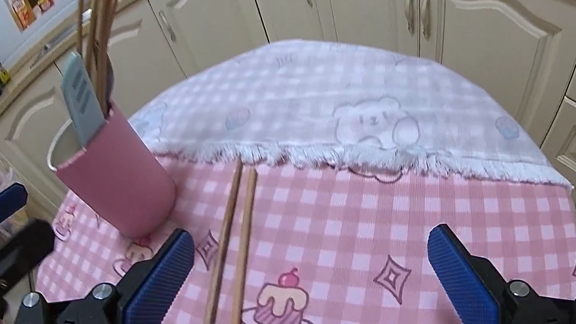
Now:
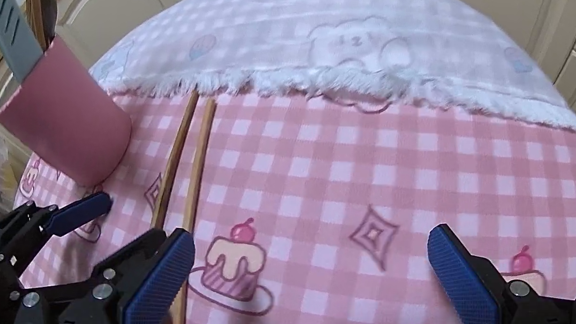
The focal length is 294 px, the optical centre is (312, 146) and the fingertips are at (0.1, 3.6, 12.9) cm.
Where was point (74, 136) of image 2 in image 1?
[130, 195]
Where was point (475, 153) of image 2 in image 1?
[470, 211]
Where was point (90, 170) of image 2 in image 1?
[138, 224]
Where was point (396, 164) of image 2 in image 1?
[408, 223]
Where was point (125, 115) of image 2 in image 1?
[168, 176]
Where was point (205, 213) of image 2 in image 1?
[255, 264]
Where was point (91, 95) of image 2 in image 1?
[145, 160]
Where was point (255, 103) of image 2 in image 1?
[291, 174]
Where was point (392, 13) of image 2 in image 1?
[402, 93]
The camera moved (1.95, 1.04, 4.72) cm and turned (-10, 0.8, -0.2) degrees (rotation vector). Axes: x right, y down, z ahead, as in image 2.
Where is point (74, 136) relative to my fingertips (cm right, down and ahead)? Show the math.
In image 1: (130, 195)
Lens distortion: too large to triangulate
Depth by eye ≈ 16.1 cm
Right of the camera ≈ -17.2 cm
Down from the camera ≈ -0.7 cm
From the fingertips = (right, down, depth) - fingertips = (-17.2, -0.7, 16.1) - (0.1, 3.6, 12.9) = (-17.3, -4.3, 3.2) cm
Between the fingers? no
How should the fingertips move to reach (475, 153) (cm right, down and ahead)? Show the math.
In image 1: (470, 211)
Lens distortion: too large to triangulate
Depth by eye ≈ 15.3 cm
Right of the camera ≈ 9.6 cm
Down from the camera ≈ 0.5 cm
From the fingertips = (right, down, depth) - fingertips = (9.6, 0.5, 15.3) - (0.1, 3.6, 12.9) = (9.5, -3.1, 2.4) cm
Between the fingers? no
